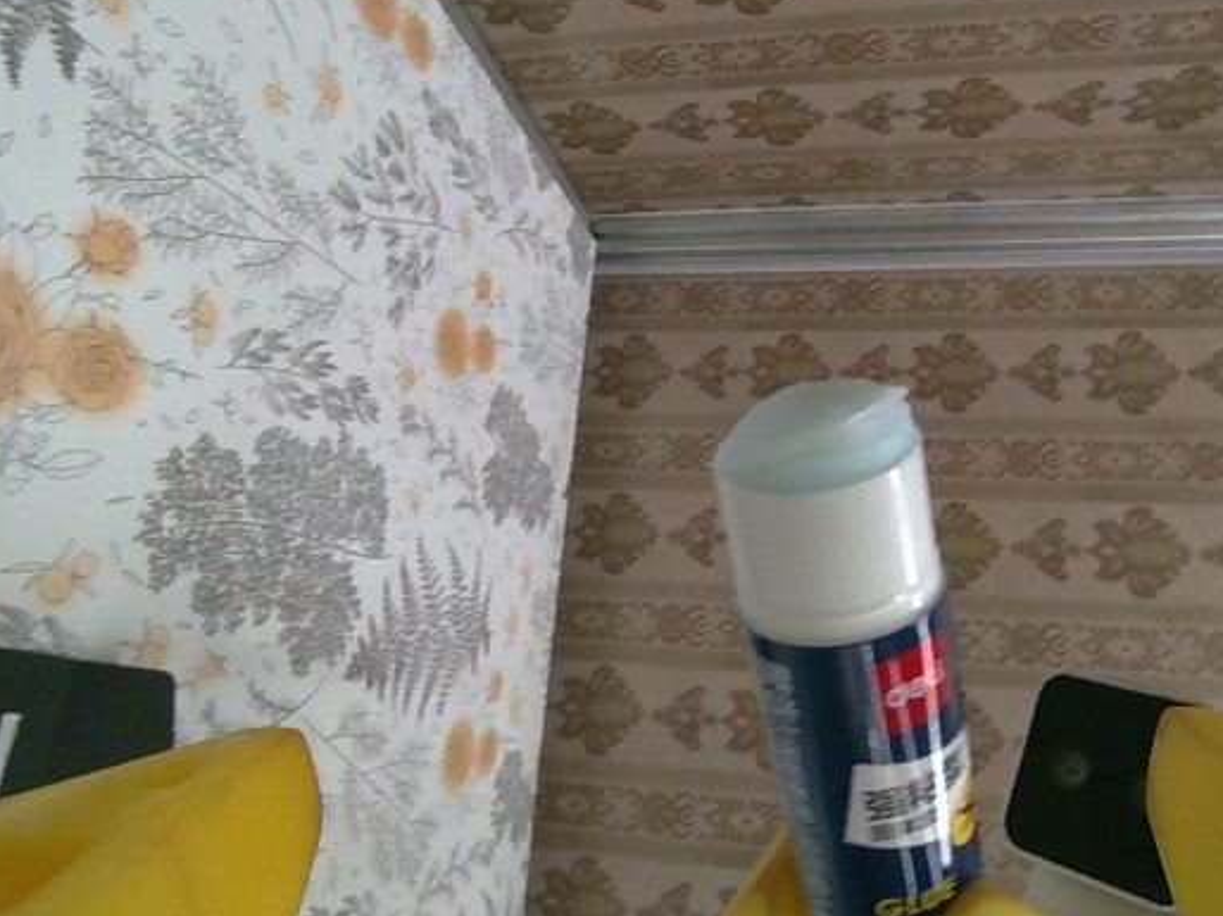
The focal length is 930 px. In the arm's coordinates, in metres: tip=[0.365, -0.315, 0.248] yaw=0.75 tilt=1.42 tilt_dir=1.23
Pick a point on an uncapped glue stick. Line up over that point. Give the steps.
Uncapped glue stick: at (848, 641)
Where the gripper would land: left of the picture
Offset right in the picture ≈ 0.007 m
Offset up in the picture ≈ 0.011 m
Picture right, in the arm's axes = (cos(yaw), sin(yaw)) = (cos(0.75), sin(0.75)) = (0.732, 0.682)
Picture up, in the arm's axes = (-sin(yaw), cos(yaw)) = (-0.682, 0.732)
Move = offset right × picture right + offset up × picture up = 0.007 × (0.732, 0.682) + 0.011 × (-0.682, 0.732) = (-0.002, 0.013) m
Goal = tip + move = (0.365, -0.315) + (-0.002, 0.013) = (0.363, -0.302) m
Distance to move = √((-0.002)² + 0.013²) = 0.013 m
Lined up to begin with (within 0.02 m)? 0.013 < 0.02, so yes
